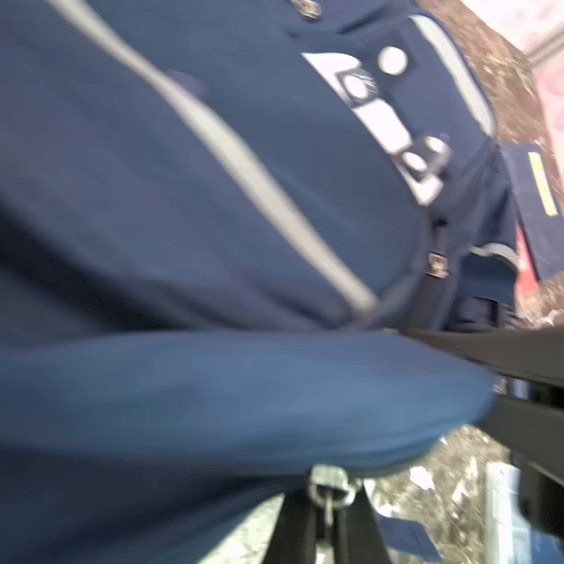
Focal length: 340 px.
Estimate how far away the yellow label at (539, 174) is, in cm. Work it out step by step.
Actual span: about 9.8 cm
Edge pixels: (533, 152), (552, 216)
Apparent span = sqrt((552 - 533)^2 + (216 - 152)^2) = 67 px
Distance = focal length * actual span / apparent span = 340 * 9.8 / 67 = 49.7 cm
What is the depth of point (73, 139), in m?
0.085
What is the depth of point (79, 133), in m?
0.087
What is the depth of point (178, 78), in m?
0.121
